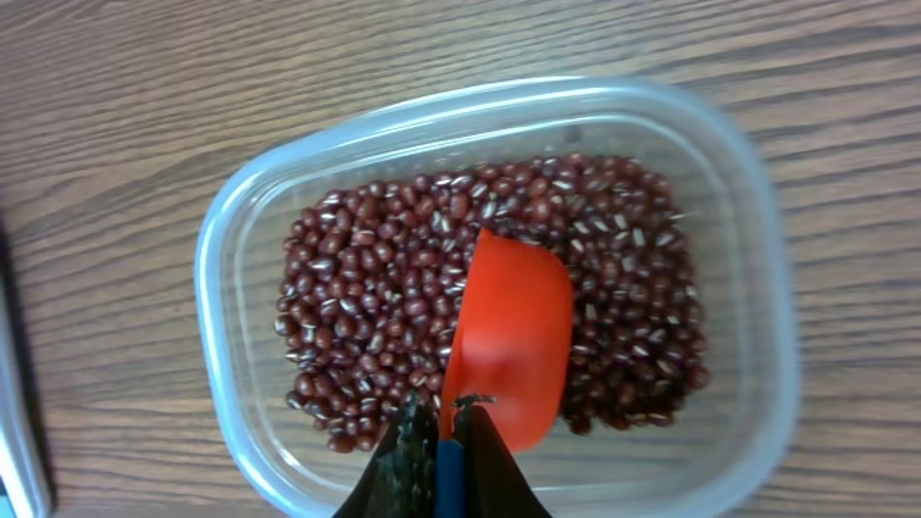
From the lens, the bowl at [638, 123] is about 12 cm away.
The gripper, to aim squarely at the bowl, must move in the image up.
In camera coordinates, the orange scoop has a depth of 12 cm.
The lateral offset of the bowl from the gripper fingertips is 5 cm right.
